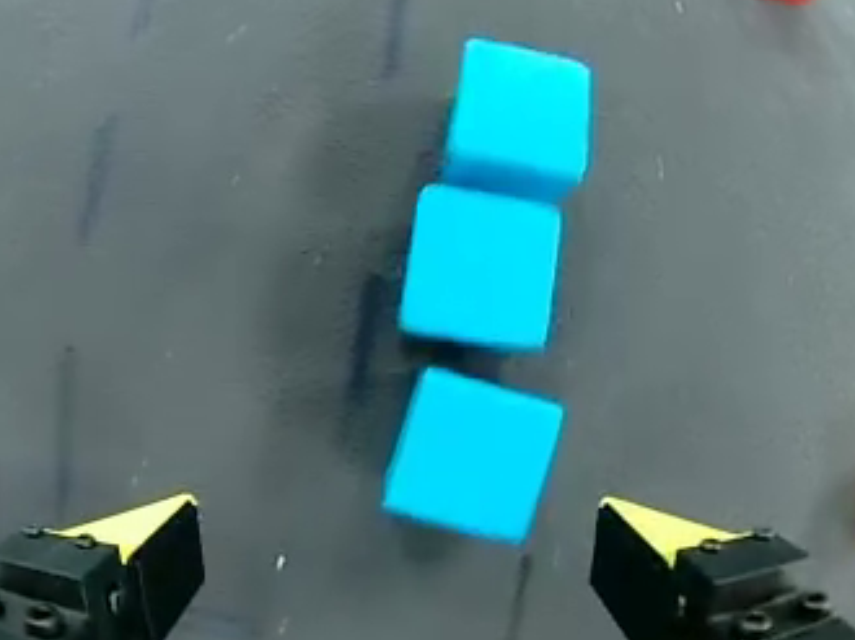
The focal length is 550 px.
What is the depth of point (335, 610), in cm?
12.9
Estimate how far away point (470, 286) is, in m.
0.11
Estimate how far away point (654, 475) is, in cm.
13.3
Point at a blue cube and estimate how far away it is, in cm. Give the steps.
Pixel: (478, 439)
Endpoints: (453, 528), (493, 385)
Apparent size = sqrt((493 - 453)^2 + (528 - 385)^2) = 148 px
Real size ≈ 3.0 cm
Depth = focal length * real size / apparent size = 550 * 3.0 / 148 = 11.1 cm
